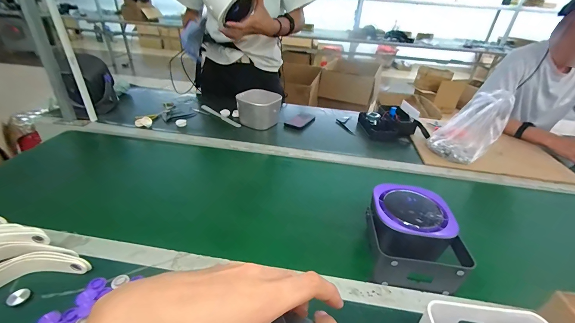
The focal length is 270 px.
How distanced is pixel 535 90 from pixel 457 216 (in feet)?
1.956

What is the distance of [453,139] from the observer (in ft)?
2.809

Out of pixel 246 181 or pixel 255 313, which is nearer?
pixel 255 313

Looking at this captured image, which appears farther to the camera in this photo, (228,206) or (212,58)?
(212,58)

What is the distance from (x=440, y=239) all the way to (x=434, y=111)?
6.075ft

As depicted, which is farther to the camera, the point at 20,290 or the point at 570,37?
the point at 570,37

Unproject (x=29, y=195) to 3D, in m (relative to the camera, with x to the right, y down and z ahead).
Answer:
(-0.697, 0.092, 0.724)

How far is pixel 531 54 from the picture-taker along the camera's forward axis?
101.5cm

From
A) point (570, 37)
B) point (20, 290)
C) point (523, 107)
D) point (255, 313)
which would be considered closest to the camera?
point (255, 313)

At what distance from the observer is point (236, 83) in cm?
111.1

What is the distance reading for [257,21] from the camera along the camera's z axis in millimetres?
808

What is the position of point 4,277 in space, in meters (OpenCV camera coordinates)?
(-0.442, 0.180, 0.417)

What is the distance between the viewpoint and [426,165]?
0.807 m

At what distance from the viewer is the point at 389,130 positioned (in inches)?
35.96

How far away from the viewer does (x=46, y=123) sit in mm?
906

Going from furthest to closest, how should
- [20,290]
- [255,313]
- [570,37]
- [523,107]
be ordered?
[523,107], [570,37], [20,290], [255,313]

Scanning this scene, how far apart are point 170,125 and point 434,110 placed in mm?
1883

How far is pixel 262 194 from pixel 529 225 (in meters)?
0.926

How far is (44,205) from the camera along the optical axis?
2.461 ft

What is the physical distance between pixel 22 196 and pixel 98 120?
326mm

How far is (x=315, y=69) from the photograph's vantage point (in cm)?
186.1

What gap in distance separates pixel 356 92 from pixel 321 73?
30.1 centimetres

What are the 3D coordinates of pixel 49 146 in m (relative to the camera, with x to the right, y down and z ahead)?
(-0.716, -0.046, 0.806)
